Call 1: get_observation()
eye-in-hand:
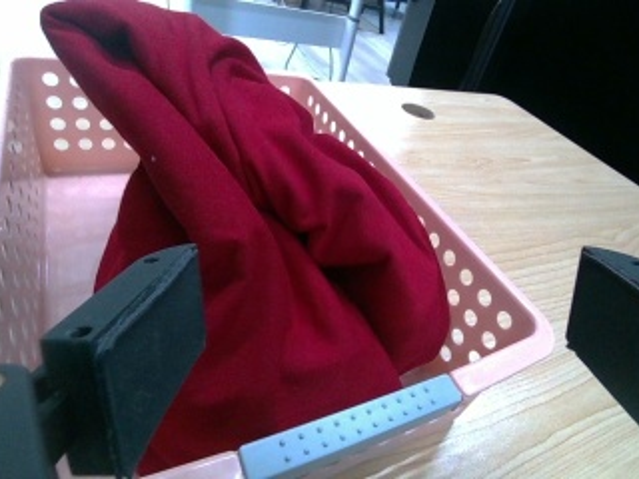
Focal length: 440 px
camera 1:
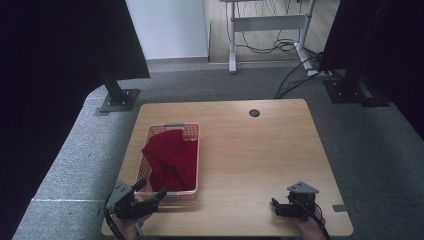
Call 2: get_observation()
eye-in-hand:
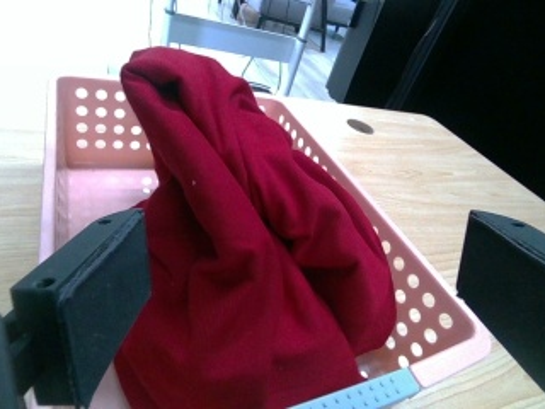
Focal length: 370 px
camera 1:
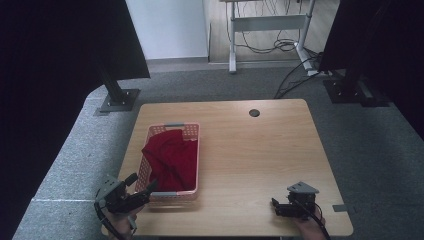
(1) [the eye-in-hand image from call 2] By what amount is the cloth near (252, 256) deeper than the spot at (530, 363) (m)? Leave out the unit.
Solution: 0.079
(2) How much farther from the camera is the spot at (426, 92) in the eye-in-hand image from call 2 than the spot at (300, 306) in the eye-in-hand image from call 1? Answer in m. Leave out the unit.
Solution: 1.504
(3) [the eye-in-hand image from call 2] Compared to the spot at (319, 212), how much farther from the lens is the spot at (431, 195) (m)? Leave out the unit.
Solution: 0.308
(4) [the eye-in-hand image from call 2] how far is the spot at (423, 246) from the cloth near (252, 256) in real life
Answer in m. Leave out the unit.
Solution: 0.305
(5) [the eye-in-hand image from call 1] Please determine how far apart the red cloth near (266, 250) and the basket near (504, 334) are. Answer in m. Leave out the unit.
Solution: 0.127
